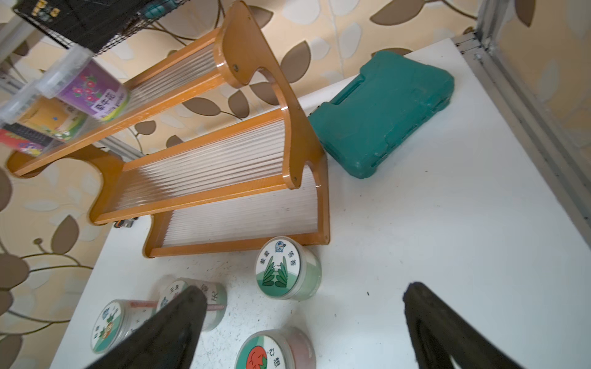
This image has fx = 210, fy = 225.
[request] Please say whether the printed lid at (278, 260) lies to the right of the robot's hand.
[a] No
[b] Yes
[reply] a
[request] Tell me how much farther the gripper must advance to line up with the printed lid at (278, 260).
[a] 0.042m
[b] 0.168m
[c] 0.084m
[d] 0.338m
[reply] b
